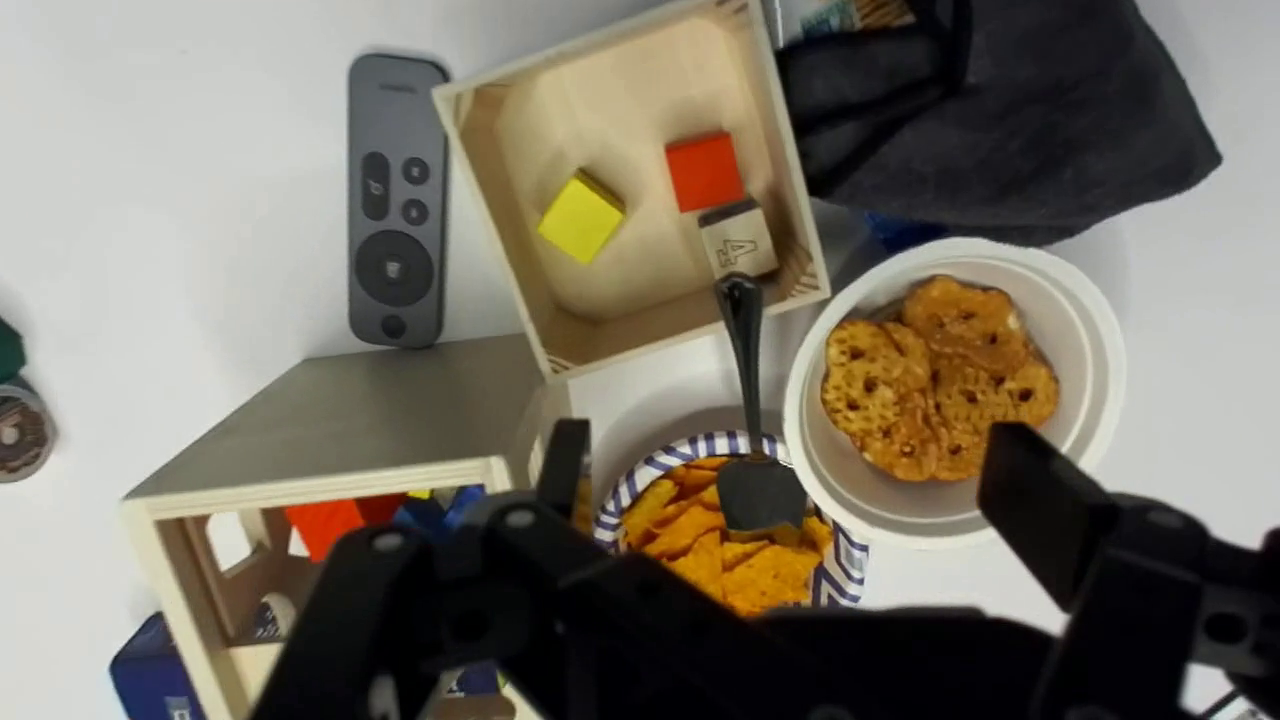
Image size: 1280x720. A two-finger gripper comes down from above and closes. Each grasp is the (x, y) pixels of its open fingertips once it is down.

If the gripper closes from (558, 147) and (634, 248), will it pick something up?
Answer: Yes

